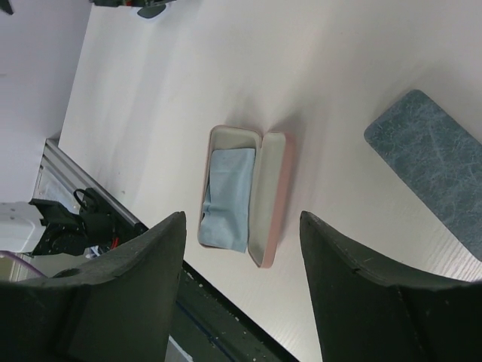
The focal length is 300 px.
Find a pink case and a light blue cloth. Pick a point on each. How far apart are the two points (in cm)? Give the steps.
Pink case: at (275, 147), depth ≈ 35.1 cm
Light blue cloth: at (223, 229), depth ≈ 39.4 cm
Offset across the image ≈ 12.3 cm
Depth offset = 39.4 - 35.1 = 4.3 cm
Distance = sqrt(offset across the image^2 + depth offset^2) = sqrt(12.3^2 + 4.3^2) = 13.0 cm
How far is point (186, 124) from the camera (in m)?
0.47
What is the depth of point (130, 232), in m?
0.54
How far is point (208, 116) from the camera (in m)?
0.45
